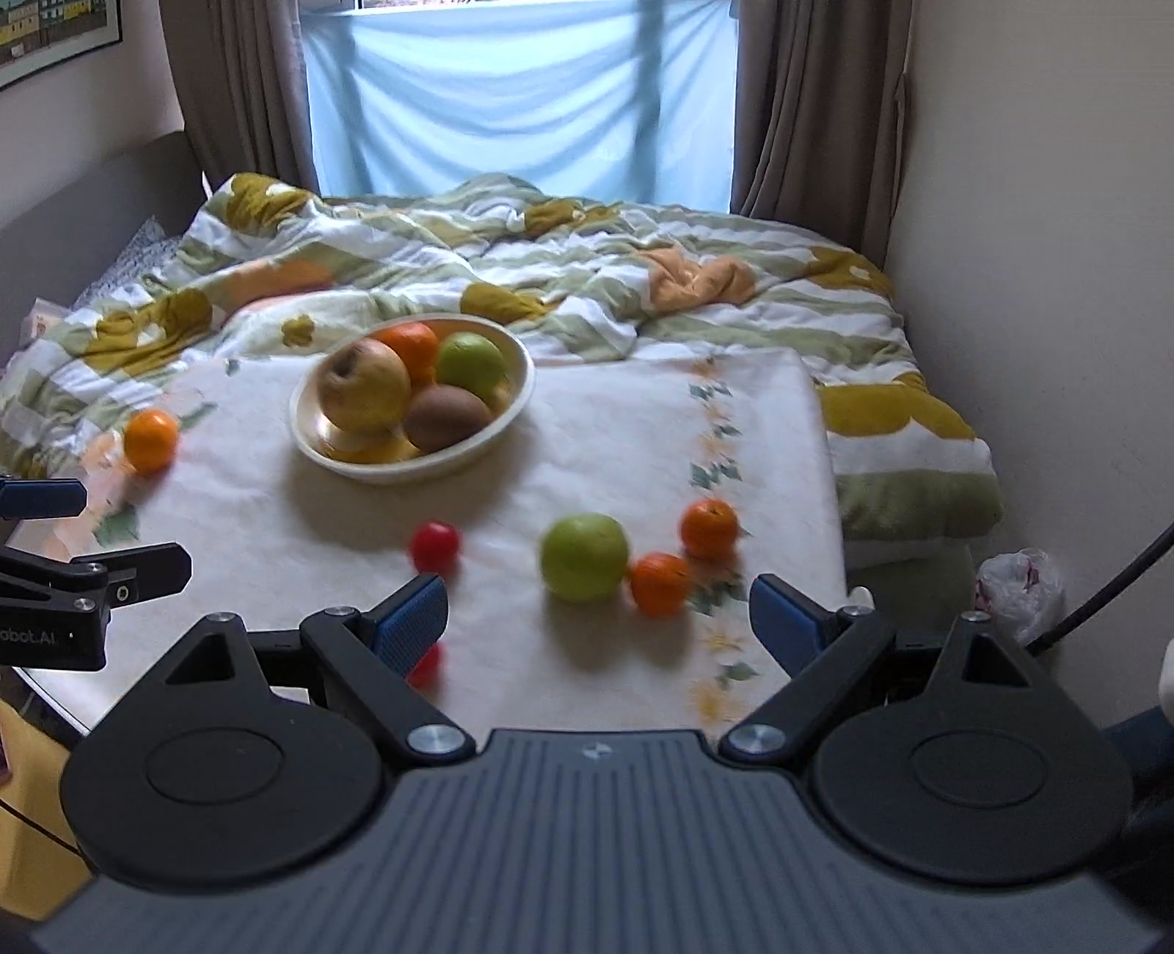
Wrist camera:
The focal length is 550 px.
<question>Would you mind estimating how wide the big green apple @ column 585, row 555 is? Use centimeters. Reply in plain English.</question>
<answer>The breadth of the big green apple @ column 585, row 555 is about 4.7 centimeters.</answer>
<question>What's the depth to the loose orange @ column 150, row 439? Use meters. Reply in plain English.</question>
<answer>Along the camera's viewing axis, the loose orange @ column 150, row 439 is 0.345 meters out.</answer>
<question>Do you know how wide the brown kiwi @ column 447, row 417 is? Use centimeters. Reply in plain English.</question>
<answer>A gripper closing on the brown kiwi @ column 447, row 417 needs an opening of about 5.2 centimeters.</answer>
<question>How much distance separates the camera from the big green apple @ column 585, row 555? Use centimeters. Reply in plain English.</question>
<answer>The big green apple @ column 585, row 555 has a depth from the camera of 27.4 centimeters.</answer>
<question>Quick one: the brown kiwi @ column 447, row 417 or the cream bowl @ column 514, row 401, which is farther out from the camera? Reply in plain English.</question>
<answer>For the cream bowl @ column 514, row 401 versus the brown kiwi @ column 447, row 417, the deeper object is the cream bowl.</answer>
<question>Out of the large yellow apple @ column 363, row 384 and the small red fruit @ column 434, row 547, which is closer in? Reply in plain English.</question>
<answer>From the camera's viewpoint, the closer of the large yellow apple @ column 363, row 384 and the small red fruit @ column 434, row 547 is the small red fruit.</answer>
